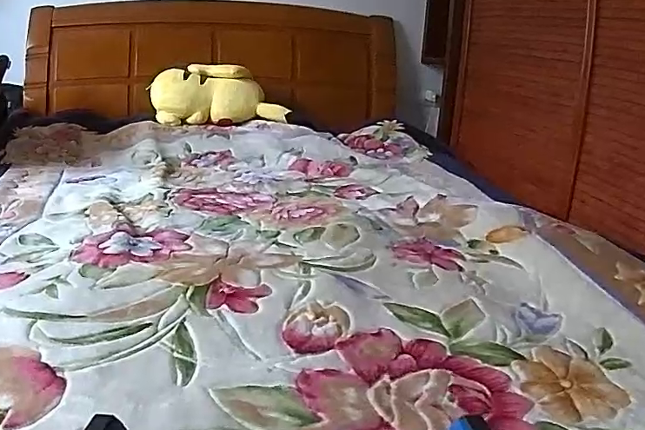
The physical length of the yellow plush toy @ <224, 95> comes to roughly 0.4 m.
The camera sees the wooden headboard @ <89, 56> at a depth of 1.7 m.
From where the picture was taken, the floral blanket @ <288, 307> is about 0.7 m away.
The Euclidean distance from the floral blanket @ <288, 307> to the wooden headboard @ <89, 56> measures 1.5 m.
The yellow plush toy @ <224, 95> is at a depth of 1.6 m.
